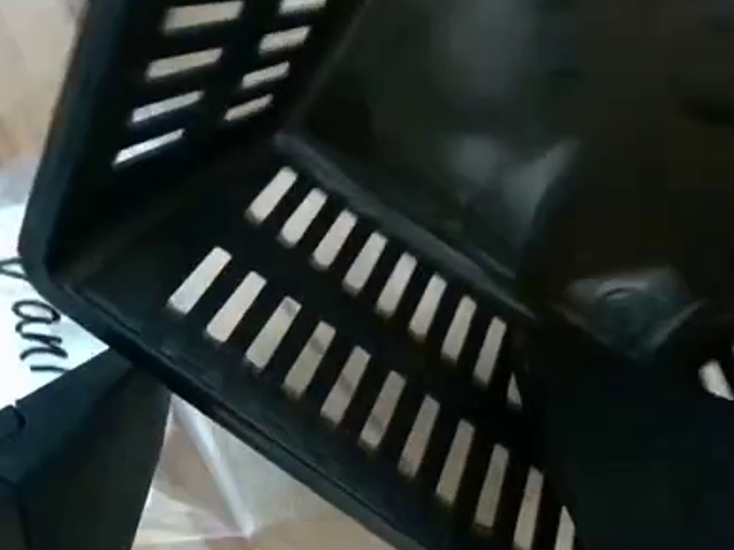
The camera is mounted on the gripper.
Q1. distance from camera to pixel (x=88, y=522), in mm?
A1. Estimated at 70 mm.

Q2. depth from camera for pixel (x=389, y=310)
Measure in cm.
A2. That's 10.6 cm.

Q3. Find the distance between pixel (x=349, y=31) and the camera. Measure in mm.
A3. 119 mm from the camera.

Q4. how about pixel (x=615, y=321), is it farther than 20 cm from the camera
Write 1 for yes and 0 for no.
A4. 0

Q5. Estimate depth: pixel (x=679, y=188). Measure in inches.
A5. About 4.5 in from the camera.

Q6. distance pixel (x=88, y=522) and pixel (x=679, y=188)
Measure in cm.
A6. The distance is about 10.8 cm.

